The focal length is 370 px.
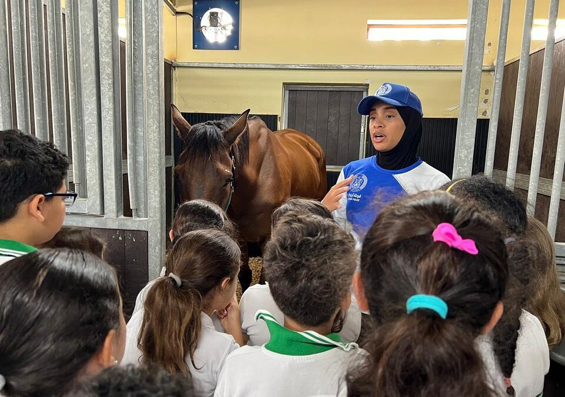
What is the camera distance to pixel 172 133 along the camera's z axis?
385 centimetres

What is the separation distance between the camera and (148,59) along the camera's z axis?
140cm

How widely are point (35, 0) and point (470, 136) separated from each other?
5.82ft

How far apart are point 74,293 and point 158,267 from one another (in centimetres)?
102

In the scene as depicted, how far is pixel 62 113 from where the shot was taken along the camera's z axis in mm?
1509

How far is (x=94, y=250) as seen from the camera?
1.26m

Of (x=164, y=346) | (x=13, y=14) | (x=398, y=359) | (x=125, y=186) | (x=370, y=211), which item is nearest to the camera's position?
(x=398, y=359)

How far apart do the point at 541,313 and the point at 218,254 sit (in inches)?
33.2

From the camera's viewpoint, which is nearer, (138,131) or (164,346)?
(164,346)

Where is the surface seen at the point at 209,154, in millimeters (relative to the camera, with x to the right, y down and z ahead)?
(-336, -202, 1723)

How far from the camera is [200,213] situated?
123 centimetres

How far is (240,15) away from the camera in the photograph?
13.0ft

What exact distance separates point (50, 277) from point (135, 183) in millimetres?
1030

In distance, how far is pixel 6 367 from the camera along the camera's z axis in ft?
1.49

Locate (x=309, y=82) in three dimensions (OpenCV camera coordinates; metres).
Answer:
(0.29, -1.22, 3.90)

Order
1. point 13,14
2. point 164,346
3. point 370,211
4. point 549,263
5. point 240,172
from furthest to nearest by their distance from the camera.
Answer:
point 240,172, point 13,14, point 370,211, point 549,263, point 164,346

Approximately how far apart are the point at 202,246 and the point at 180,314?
0.17 metres

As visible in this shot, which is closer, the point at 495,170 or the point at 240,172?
the point at 240,172

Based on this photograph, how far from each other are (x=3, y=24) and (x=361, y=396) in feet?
6.05

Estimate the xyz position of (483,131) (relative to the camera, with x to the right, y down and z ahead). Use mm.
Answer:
(1995, -666, 3693)

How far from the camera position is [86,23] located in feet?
4.63

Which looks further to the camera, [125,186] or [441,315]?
[125,186]

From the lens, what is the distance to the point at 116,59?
1.44 m
